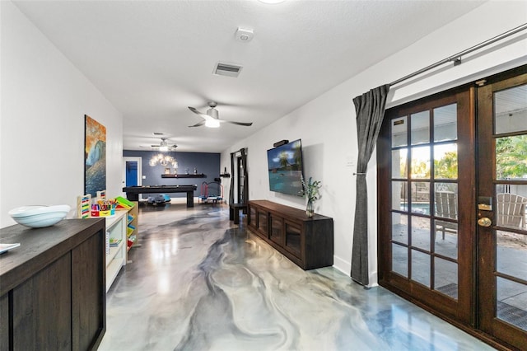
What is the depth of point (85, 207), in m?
2.508
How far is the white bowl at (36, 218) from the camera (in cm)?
142.4
